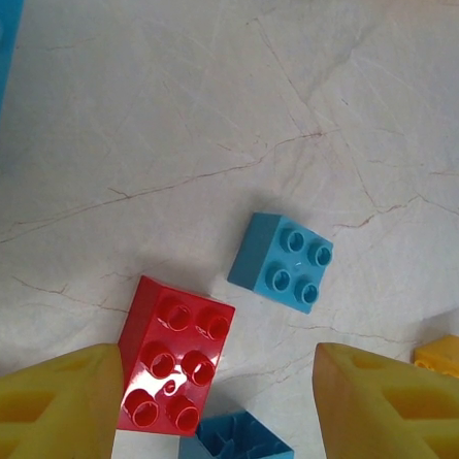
Operator: From the viewpoint of someone standing in front of the camera but facing toward the lens, on which side, right or left, does the small blue brick at 282,261 sit relative to the red brick at 173,356?
A) left B) right
Robot: A)
Operator: Starting at the red brick at 173,356 in the picture, which horizontal direction leads away from the small blue brick at 282,261, left or right?
A) right B) left
Robot: B)
